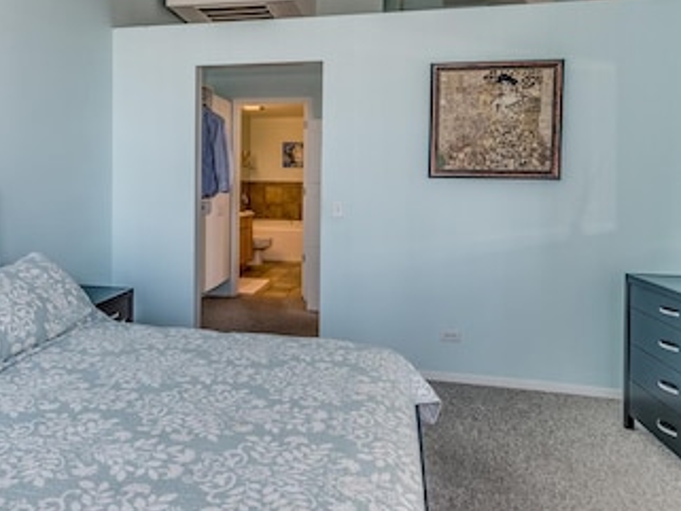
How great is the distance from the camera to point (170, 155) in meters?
3.51

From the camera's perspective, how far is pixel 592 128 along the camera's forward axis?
3.25 metres

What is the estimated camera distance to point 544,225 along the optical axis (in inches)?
133

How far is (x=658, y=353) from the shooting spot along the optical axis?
2.80 m

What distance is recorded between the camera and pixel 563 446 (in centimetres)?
282

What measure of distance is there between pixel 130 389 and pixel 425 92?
2.46m

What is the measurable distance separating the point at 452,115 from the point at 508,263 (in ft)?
3.03

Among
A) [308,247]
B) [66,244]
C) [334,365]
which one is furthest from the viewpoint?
[308,247]

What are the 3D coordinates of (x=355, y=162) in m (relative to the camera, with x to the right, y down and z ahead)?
(0.07, -0.60, 3.42)

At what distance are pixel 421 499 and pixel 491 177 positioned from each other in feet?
7.79

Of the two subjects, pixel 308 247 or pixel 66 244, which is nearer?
pixel 66 244

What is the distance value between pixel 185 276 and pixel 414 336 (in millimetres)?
1510

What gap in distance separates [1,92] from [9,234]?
679mm

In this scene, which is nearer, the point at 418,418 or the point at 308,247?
the point at 418,418

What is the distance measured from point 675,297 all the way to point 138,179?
299cm

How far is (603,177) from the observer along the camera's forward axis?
129 inches

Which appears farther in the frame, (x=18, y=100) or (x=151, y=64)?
(x=151, y=64)

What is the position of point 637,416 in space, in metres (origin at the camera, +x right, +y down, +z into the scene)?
(1.38, 0.73, 3.00)

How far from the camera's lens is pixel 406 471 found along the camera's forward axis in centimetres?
130

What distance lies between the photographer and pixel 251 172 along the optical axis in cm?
832

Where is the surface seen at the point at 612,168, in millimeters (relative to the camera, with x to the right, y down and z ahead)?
(1479, -513, 3269)

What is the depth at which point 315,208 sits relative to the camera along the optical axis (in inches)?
204

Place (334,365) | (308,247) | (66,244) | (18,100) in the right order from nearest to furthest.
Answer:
(334,365) < (18,100) < (66,244) < (308,247)
